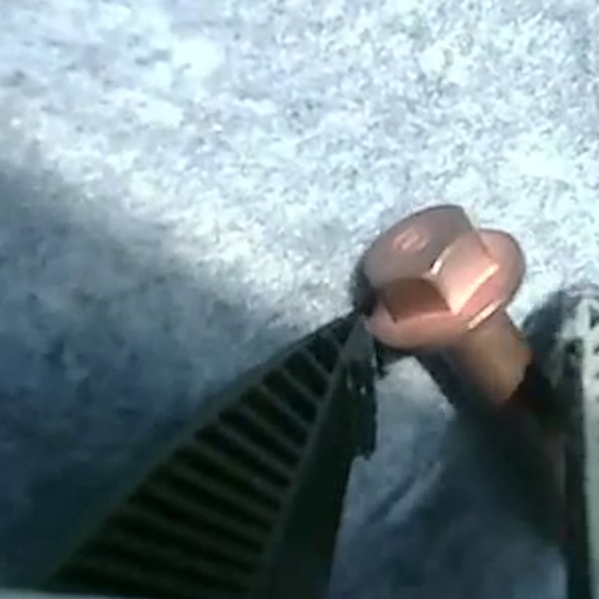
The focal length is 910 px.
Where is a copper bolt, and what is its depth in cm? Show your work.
Location: (442, 274)
Endpoints: (371, 247), (514, 326)
Span in pixels = √((514 − 371)² + (326 − 247)²) = 163 px
Physical span ≈ 2.1 cm
Depth = focal length × physical span / span in pixels = 910 × 2.1 / 163 = 11.7 cm
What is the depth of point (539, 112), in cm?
12.2
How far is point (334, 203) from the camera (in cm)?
11.5
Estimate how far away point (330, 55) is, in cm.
11.1
